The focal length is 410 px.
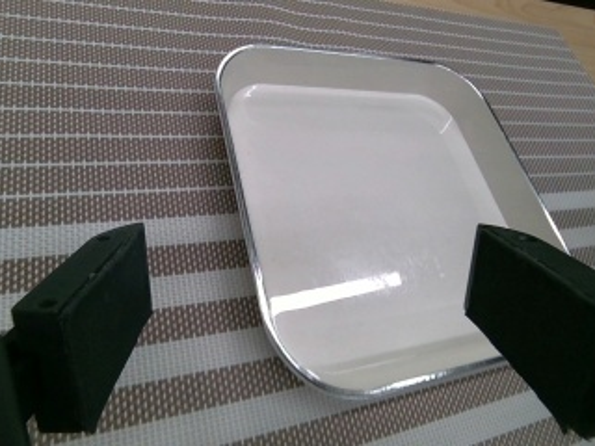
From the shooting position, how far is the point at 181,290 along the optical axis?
14.0 centimetres

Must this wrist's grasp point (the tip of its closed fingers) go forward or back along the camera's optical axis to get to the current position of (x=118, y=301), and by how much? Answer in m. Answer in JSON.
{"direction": "back", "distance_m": 0.036}

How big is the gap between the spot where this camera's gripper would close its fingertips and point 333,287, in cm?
5.3

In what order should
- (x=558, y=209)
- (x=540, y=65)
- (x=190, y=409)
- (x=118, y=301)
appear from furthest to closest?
(x=540, y=65) → (x=558, y=209) → (x=190, y=409) → (x=118, y=301)

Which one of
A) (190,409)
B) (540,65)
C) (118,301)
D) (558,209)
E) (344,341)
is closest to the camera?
(118,301)

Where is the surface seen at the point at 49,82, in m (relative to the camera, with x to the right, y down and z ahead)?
(-0.101, -0.057, 0.157)

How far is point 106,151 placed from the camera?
0.153m

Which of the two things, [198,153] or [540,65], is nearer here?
[198,153]

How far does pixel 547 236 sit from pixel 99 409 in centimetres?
20.1

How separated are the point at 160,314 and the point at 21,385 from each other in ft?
0.242

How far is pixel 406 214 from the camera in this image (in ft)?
0.633

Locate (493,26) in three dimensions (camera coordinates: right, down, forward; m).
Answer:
(0.146, -0.147, 0.309)

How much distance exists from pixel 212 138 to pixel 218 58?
0.049 meters

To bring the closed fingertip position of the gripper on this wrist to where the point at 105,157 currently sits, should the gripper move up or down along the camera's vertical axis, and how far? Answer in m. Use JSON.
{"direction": "up", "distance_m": 0.033}

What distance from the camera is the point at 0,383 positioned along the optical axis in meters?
0.052

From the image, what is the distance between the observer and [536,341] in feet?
0.256

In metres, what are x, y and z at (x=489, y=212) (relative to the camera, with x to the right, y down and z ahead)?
(0.098, -0.005, 0.213)

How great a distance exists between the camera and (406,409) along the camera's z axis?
151 millimetres

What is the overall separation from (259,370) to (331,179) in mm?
90

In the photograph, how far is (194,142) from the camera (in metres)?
0.169

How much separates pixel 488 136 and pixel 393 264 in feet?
0.323

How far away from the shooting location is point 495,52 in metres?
0.292

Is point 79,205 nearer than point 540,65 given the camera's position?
Yes

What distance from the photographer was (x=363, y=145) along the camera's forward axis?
20.2cm

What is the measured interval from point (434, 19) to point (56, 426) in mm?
311

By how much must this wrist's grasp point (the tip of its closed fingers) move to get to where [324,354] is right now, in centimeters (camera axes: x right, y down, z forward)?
(0.7, 4.1, 3.5)
